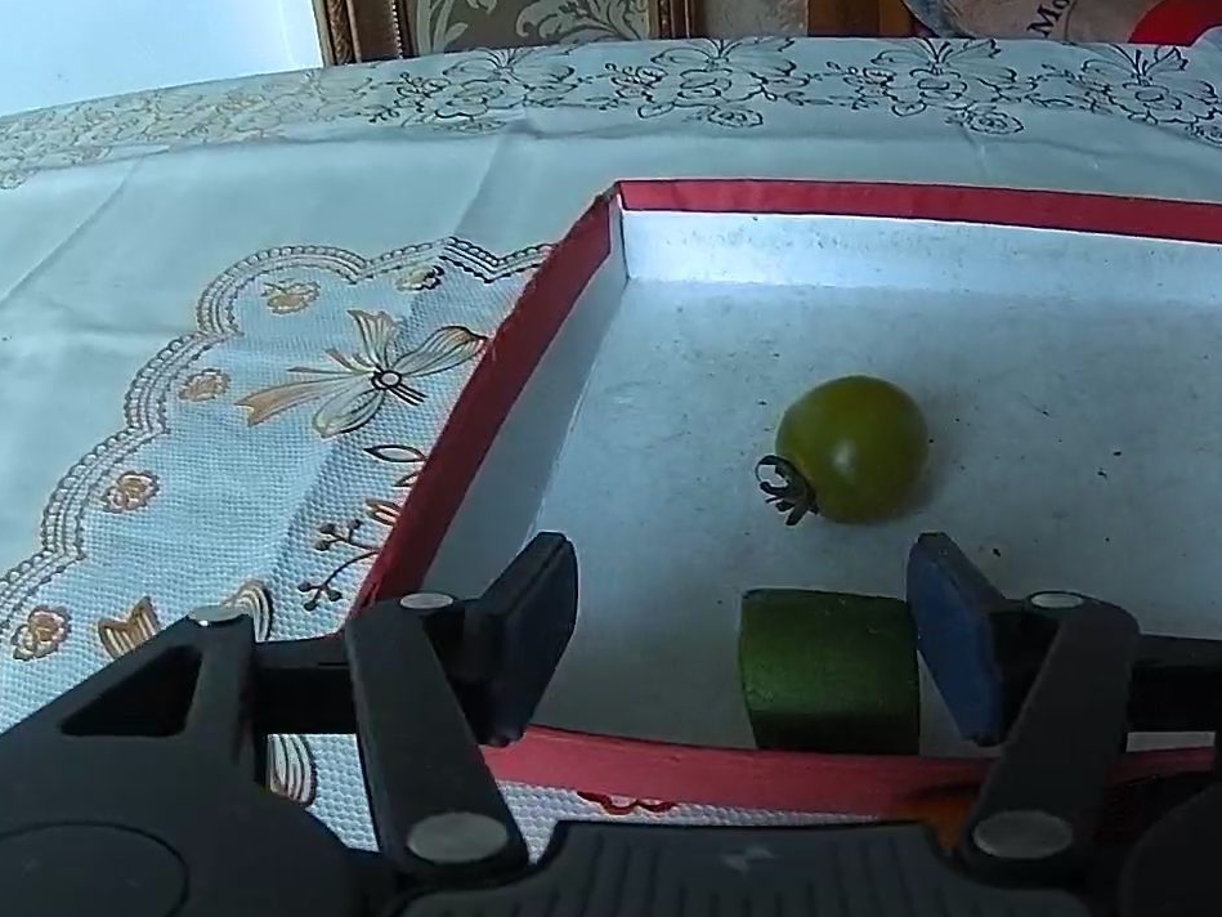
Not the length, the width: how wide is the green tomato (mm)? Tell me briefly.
Looks like 34 mm.
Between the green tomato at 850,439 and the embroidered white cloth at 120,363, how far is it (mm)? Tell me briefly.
roughly 247 mm
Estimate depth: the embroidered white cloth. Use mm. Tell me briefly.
The embroidered white cloth sits about 281 mm away.
